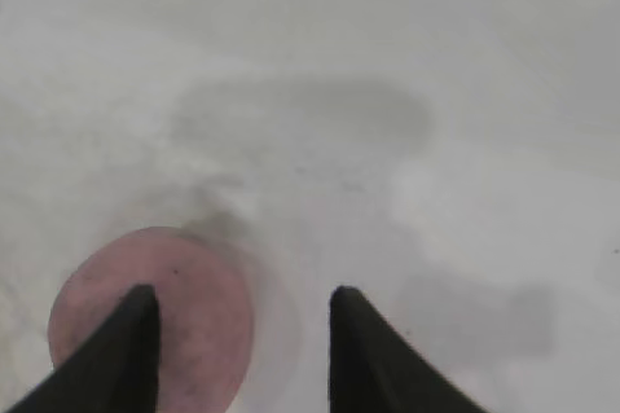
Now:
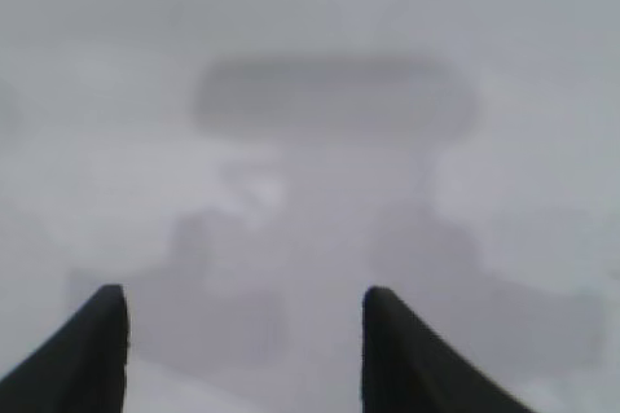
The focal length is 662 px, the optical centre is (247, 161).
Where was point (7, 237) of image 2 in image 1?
[351, 177]
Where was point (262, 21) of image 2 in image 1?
out of view
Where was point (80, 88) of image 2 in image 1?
[475, 62]
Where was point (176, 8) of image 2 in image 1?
[601, 18]
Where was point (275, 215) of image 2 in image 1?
out of view
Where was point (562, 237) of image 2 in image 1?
out of view
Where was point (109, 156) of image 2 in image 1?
[482, 135]
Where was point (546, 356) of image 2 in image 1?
out of view
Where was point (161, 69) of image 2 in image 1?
[564, 71]
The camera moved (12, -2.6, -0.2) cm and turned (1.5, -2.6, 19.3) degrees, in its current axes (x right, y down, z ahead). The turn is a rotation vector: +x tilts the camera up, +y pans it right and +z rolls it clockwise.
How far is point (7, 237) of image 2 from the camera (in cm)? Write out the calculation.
In image 1: (351, 177)
Lens distortion: small
Corrected for the turn = (351, 177) rotated by (-1.5, 2.6, -19.3) degrees = (384, 154)
Parallax in x = 384 - 7 = 377 px
Pixels from centre = 384 - 247 = 137 px
Depth = (focal length × move right - pixels from centre × move ahead) / parallax = (662 × 12 - 137 × (-0.2)) / 377 = (7944 - (-27.4)) / 377 = 7971.4 / 377 = 21.1 cm
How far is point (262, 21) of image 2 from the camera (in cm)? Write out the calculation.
In image 1: out of view, so can't triangulate
Depth by eye ≈ 20.0 cm
